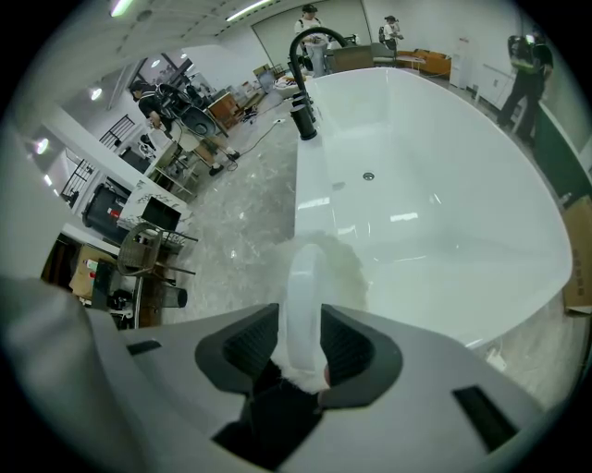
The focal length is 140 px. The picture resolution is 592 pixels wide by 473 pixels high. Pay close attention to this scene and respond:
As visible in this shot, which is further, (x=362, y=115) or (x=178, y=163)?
(x=178, y=163)

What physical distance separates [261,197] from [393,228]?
1030 mm

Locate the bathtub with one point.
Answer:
(444,184)

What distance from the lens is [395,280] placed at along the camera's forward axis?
1.650 feet

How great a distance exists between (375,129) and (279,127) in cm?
137.5

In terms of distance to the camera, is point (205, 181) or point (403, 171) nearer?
point (403, 171)

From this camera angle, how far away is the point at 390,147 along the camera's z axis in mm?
752

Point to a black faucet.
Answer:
(301, 84)

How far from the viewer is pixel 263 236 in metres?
1.004

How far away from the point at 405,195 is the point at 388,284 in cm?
47.5

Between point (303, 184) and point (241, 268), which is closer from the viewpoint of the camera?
point (303, 184)

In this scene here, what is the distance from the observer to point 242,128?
227.7 centimetres

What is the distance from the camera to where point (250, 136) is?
75.55 inches

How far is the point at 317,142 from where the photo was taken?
32.0cm

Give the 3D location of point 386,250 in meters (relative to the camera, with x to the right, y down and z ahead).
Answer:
(0.388, 0.056, 0.568)

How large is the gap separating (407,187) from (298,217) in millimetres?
764

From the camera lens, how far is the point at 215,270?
3.475 ft

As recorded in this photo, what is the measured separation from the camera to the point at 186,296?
108.3cm

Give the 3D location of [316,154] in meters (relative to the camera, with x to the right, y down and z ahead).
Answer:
(0.041, -0.202, 0.306)
